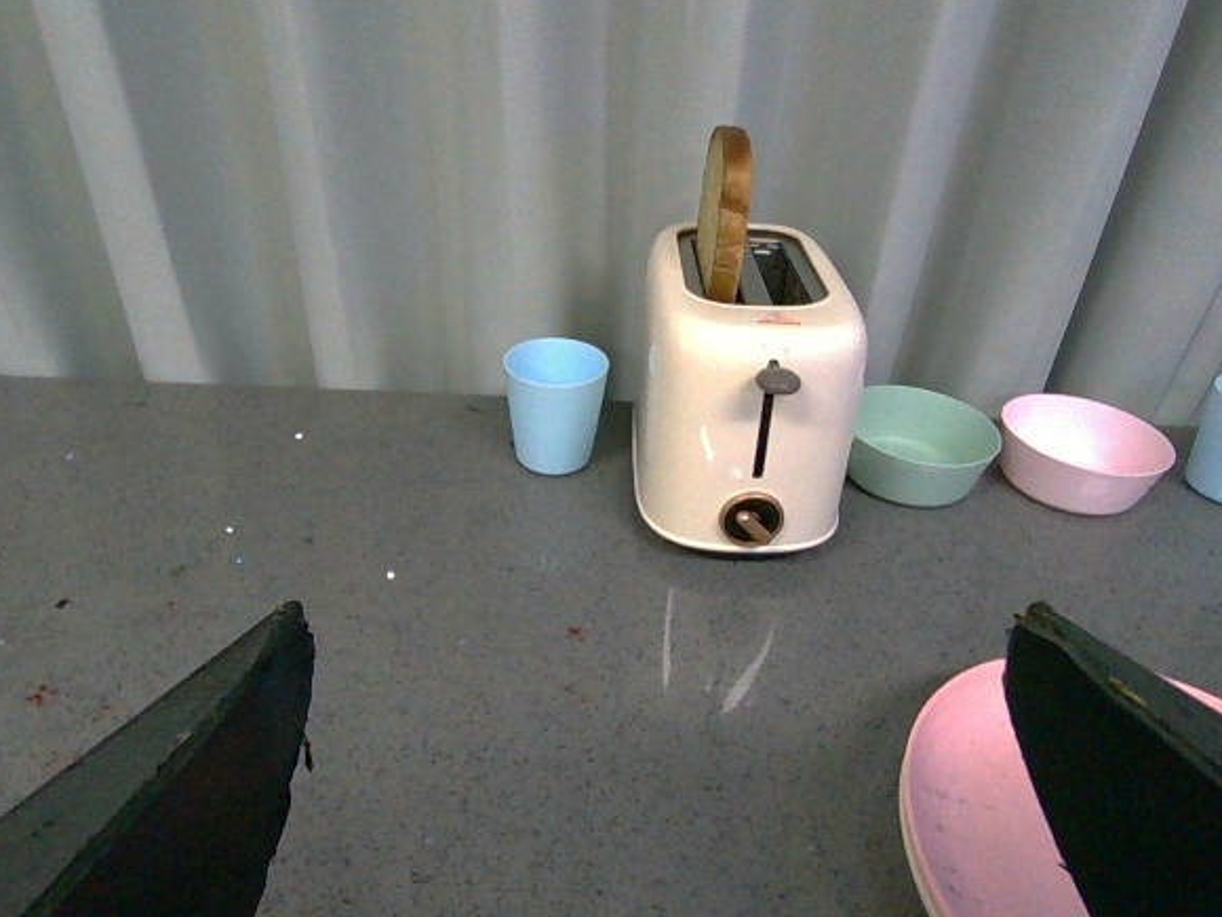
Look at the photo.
Q: Where should a highlight box go to cover the pink round matte plate near (953, 783), left or right?
A: right
Q: Scanning this image right to left, as in Arabic, would you reach the pink round matte plate near (953, 783) after or before the centre?
A: before
